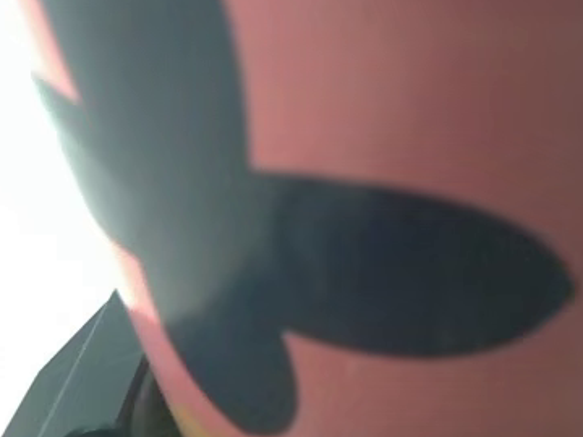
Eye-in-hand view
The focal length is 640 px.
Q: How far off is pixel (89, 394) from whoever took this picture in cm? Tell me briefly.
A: It's 6.6 cm away.
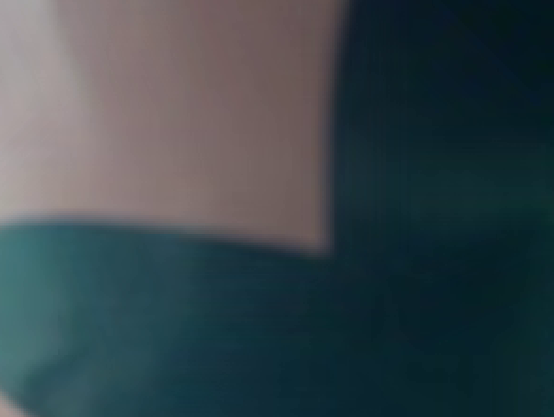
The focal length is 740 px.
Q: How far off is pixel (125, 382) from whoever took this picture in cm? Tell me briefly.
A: It's 6.4 cm away.
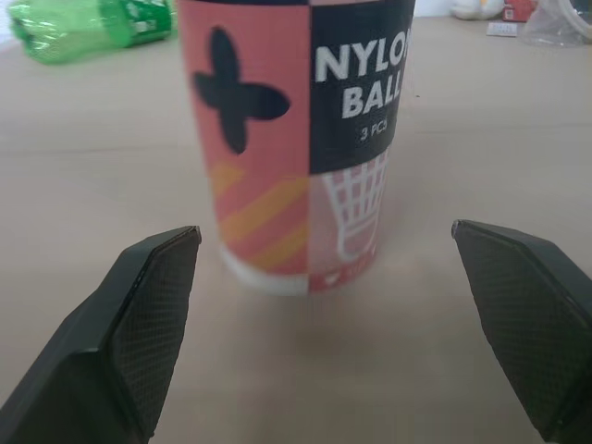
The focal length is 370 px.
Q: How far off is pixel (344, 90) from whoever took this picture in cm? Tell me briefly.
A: It's 9.4 cm away.
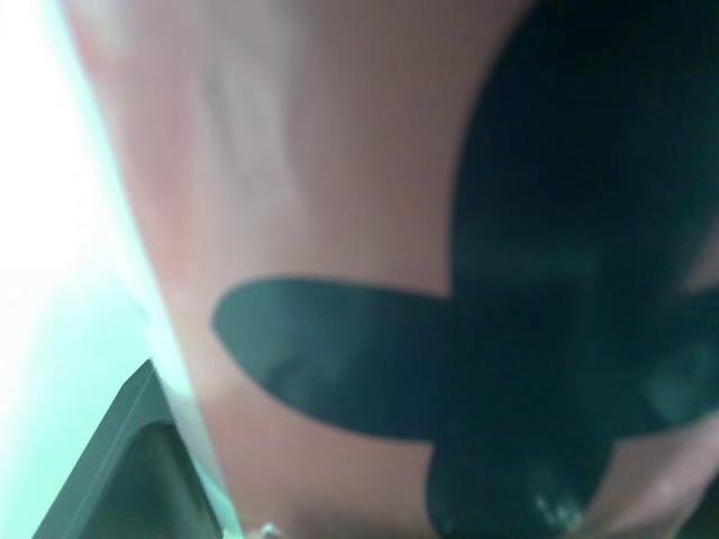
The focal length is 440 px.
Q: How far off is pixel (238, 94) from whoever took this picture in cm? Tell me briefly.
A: It's 7.5 cm away.
